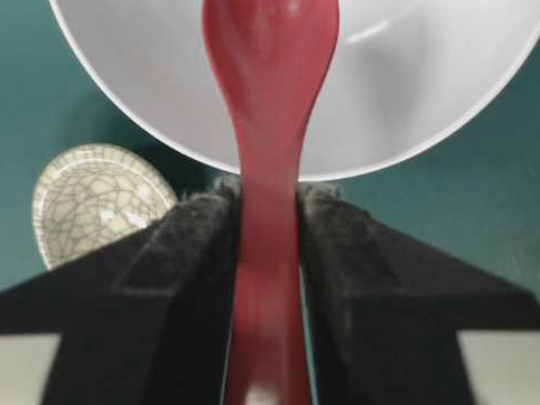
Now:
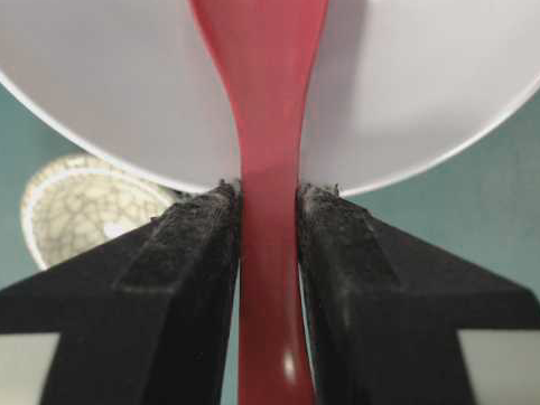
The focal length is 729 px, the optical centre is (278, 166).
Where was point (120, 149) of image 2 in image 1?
[152, 122]
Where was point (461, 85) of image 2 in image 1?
[424, 108]
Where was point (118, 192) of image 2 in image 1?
[118, 191]
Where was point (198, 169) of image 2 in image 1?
[211, 149]
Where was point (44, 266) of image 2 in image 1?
[42, 247]
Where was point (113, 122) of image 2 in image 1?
[149, 102]
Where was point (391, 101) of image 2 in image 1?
[369, 117]
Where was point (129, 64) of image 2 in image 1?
[166, 62]
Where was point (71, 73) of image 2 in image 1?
[123, 58]
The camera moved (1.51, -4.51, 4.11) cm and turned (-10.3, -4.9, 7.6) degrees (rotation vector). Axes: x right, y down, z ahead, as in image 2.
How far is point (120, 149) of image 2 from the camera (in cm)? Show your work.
In image 1: (152, 122)
Lens distortion: small
Without the rotation = (152, 122) rotated by (10.3, 4.9, -7.6) degrees = (199, 3)
Disparity in y = 3 - 149 = -146 px
Pixels from centre = 3 - 166 = -163 px
Depth = (focal length * move down - pixels from centre * move ahead) / disparity = (729 * (-4.51) - (-163) * 4.11) / (-146) = (-3287.79 - (-669.93)) / (-146) = -2617.86 / (-146) = 17.9 cm
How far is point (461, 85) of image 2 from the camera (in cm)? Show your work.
In image 1: (424, 108)
Lens distortion: small
Without the rotation = (424, 108) rotated by (10.3, 4.9, -7.6) degrees = (478, -54)
Disparity in y = -54 - 85 = -139 px
Pixels from centre = -54 - 166 = -220 px
Depth = (focal length * move down - pixels from centre * move ahead) / disparity = (729 * (-4.51) - (-220) * 4.11) / (-139) = (-3287.79 - (-904.2)) / (-139) = -2383.59 / (-139) = 17.1 cm
